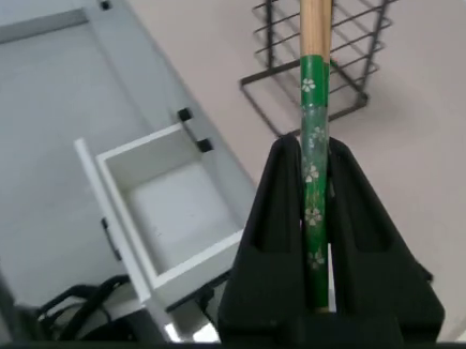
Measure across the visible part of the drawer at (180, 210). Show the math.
Real size ~ 33.8 cm
Edge pixels: (152, 134), (207, 280)
Size in pixels = sqrt((207 - 152)**2 + (280 - 134)**2) = 156 px
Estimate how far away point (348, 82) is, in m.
0.521
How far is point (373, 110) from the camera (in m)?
0.499
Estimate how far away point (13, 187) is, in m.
1.240
